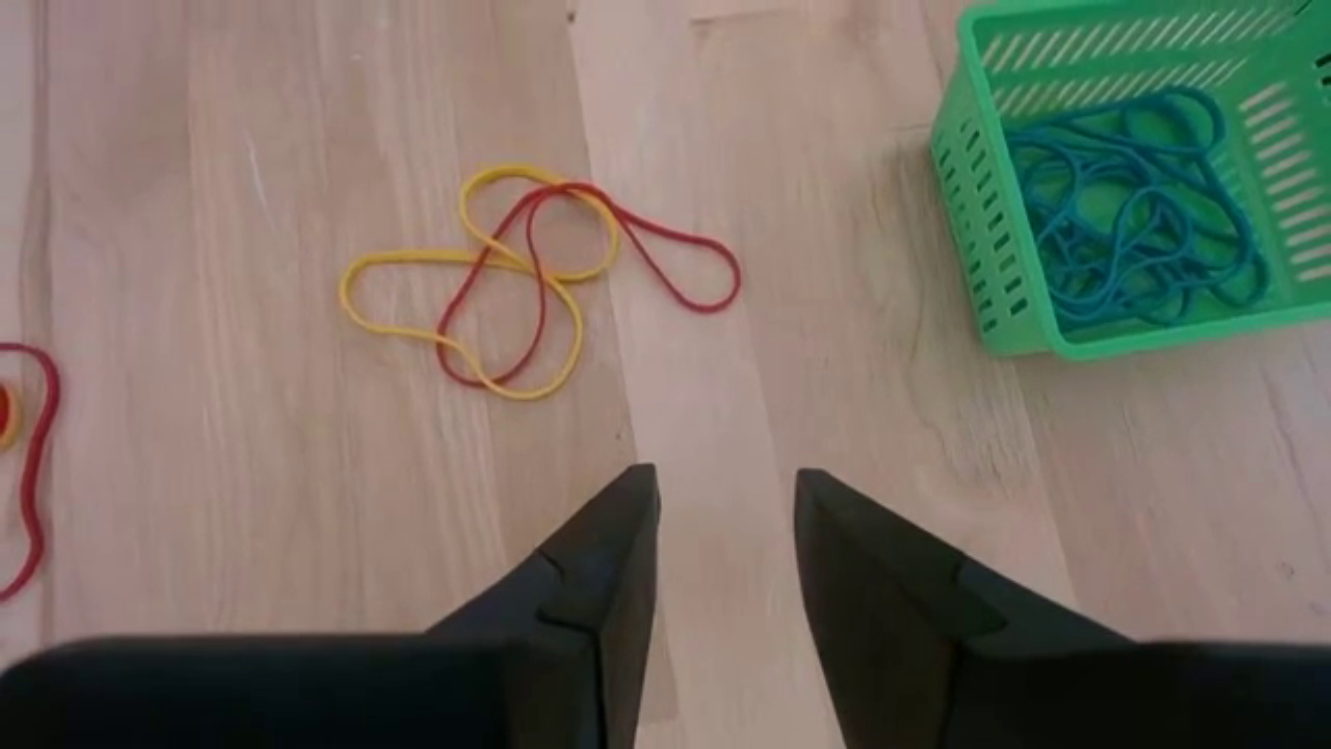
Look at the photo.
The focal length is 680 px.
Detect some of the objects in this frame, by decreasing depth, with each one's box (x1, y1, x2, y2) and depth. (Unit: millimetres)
1. green plastic basket: [932, 0, 1331, 360]; 247 mm
2. red rubber band: [437, 181, 742, 387]; 244 mm
3. red rubber band: [0, 343, 60, 603]; 215 mm

